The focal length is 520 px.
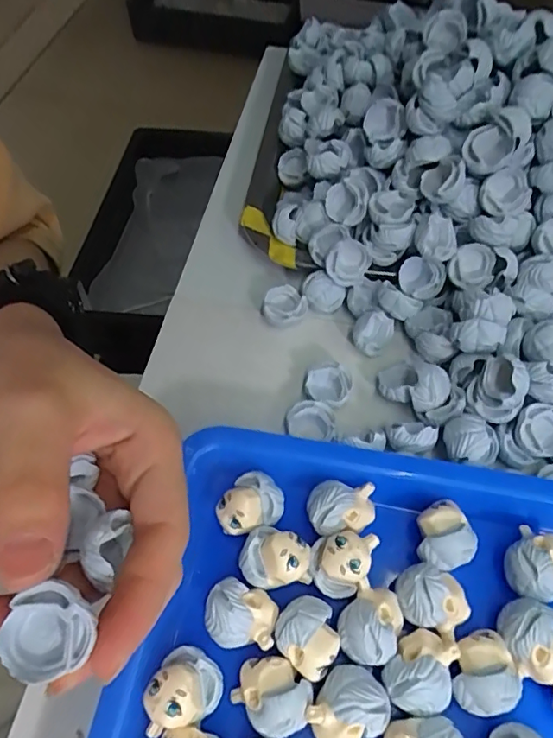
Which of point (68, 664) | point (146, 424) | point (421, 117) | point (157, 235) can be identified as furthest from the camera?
point (157, 235)

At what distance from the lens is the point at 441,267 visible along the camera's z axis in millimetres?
269

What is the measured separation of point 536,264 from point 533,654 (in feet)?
0.573

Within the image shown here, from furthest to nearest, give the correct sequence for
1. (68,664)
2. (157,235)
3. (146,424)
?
1. (157,235)
2. (146,424)
3. (68,664)

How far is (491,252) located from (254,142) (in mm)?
184

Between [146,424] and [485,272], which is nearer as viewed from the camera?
[146,424]

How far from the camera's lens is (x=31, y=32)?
5.408 ft

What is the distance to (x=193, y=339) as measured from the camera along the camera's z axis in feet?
0.944

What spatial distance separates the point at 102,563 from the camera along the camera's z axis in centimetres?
15.0

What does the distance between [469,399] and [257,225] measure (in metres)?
0.153

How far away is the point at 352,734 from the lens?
0.180m

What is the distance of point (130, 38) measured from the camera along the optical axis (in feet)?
5.305

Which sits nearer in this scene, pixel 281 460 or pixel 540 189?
pixel 281 460

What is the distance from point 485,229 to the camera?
255 mm

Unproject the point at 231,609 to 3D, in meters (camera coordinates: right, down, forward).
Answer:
(-0.017, 0.090, 0.193)

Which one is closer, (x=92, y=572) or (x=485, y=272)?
(x=92, y=572)

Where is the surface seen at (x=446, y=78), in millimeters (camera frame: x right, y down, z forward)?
(87, -149, 267)

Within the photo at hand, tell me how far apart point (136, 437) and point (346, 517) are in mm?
94

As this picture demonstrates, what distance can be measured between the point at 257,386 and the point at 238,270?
7.9 centimetres

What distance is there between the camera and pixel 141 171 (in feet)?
2.978

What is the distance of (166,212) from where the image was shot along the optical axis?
3.038 feet

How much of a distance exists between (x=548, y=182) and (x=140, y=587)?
0.261 meters

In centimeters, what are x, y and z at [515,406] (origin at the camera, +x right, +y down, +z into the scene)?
(10.7, 1.7, 23.3)
